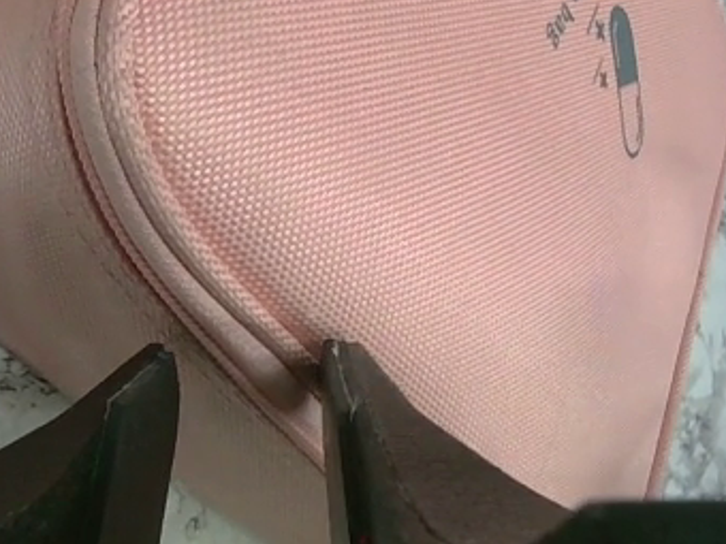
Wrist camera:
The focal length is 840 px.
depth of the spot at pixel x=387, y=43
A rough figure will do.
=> 153 millimeters
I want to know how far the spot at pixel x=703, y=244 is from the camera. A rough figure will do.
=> 298 millimeters
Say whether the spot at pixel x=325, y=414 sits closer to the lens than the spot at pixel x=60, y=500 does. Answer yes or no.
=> No
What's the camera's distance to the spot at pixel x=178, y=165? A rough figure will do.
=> 118 millimeters
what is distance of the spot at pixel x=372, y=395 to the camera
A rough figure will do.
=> 113 millimeters
